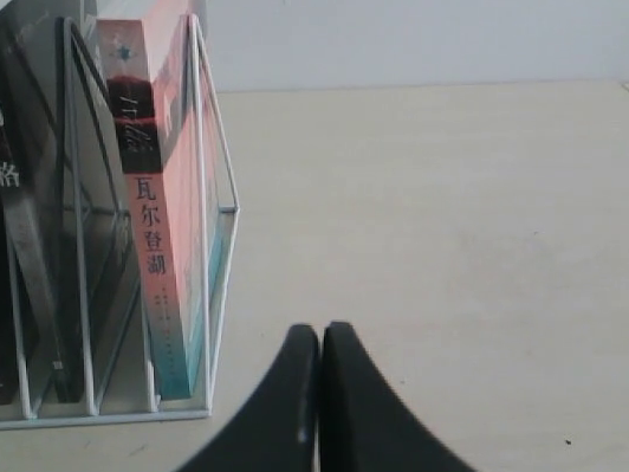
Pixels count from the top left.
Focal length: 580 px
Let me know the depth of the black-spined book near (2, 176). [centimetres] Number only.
24

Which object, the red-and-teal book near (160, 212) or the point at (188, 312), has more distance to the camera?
point at (188, 312)

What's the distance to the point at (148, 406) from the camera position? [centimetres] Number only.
33

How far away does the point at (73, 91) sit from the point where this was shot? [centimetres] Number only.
30

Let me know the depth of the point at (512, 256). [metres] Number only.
0.43

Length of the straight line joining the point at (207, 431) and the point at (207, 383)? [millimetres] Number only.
25

